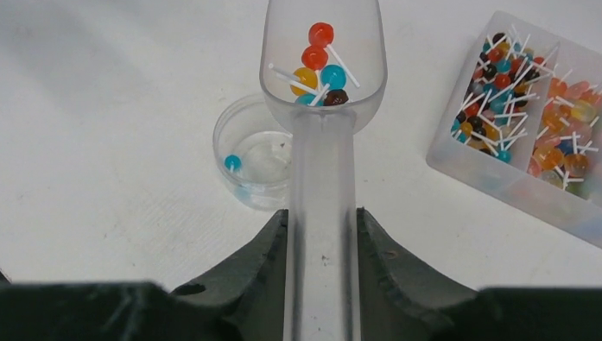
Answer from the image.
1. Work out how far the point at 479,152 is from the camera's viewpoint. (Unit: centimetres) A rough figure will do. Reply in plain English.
In camera coordinates, the point at 479,152 has a depth of 31 cm.
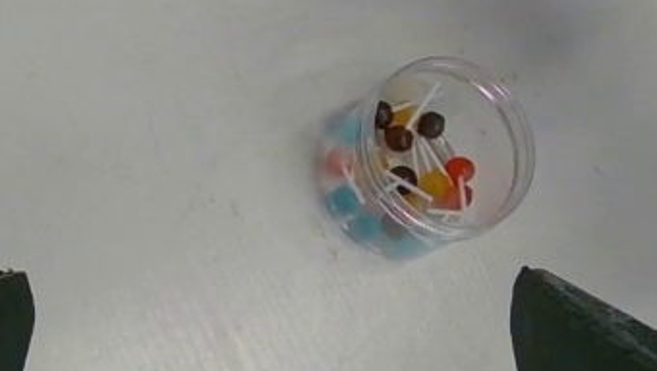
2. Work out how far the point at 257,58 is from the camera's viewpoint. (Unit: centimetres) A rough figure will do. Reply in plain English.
In camera coordinates, the point at 257,58 has a depth of 42 cm.
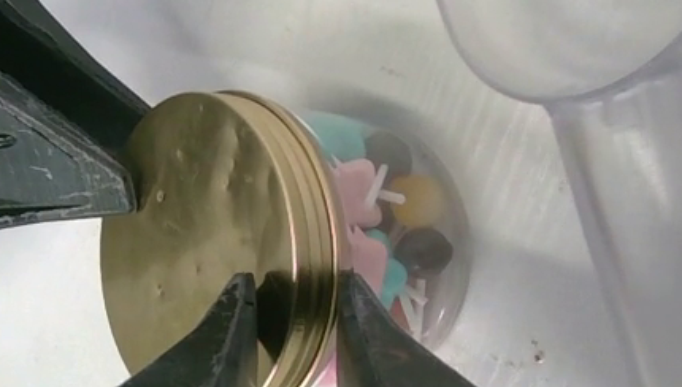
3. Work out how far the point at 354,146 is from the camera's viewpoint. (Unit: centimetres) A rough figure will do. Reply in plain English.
In camera coordinates, the point at 354,146 has a depth of 21 cm.
